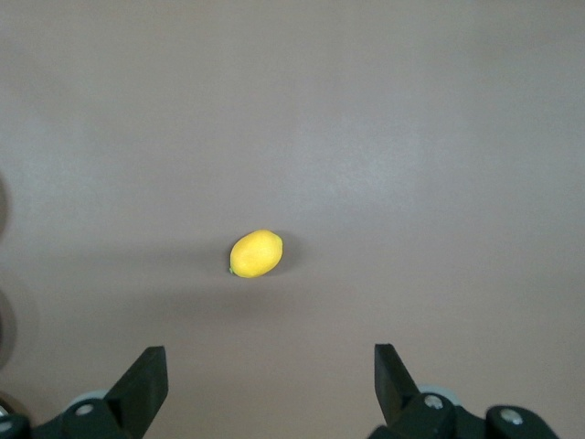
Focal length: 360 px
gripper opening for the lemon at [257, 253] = 3.0in.
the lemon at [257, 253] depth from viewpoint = 20.1in.
